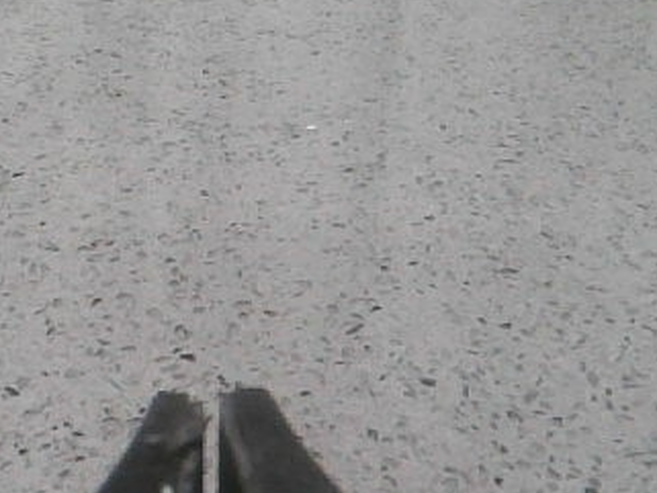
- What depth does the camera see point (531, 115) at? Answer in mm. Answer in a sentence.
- I'd say 303 millimetres.
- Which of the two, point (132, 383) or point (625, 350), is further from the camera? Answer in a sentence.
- The more distant is point (625, 350).
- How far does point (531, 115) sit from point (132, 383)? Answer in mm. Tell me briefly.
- Somewhere around 161 millimetres.
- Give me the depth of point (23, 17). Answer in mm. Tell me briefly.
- About 318 millimetres from the camera.
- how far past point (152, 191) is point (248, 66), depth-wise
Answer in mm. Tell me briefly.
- Just about 63 millimetres.
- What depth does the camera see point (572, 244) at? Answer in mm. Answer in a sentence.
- The camera is 249 millimetres from point (572, 244).
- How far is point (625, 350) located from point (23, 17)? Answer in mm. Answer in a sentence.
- My estimate is 211 millimetres.
